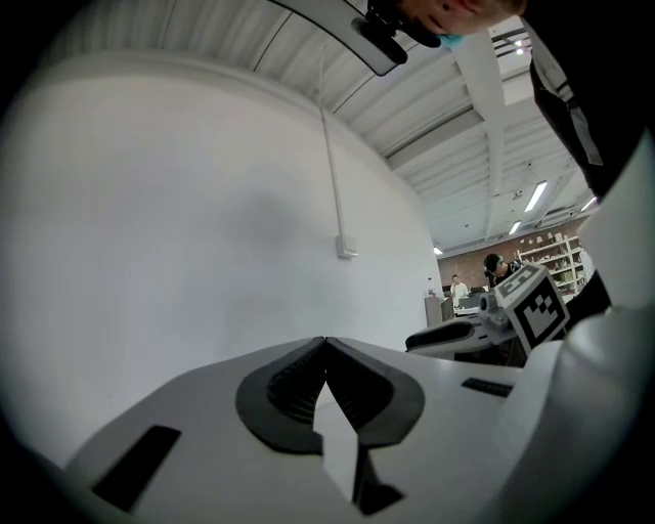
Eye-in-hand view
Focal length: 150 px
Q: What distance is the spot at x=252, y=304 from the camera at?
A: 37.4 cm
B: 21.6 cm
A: A: 37.4 cm
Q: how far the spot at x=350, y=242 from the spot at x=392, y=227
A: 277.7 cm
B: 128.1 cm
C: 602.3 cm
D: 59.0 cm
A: D: 59.0 cm
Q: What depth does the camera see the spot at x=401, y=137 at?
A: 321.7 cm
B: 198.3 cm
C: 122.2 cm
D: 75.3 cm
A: C: 122.2 cm
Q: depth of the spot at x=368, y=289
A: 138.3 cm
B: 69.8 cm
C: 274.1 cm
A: B: 69.8 cm
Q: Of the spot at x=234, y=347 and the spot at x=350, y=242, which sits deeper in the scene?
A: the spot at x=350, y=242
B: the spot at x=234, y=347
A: A: the spot at x=350, y=242
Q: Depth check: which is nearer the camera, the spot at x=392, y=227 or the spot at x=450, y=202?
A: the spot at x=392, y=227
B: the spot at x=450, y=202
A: A: the spot at x=392, y=227
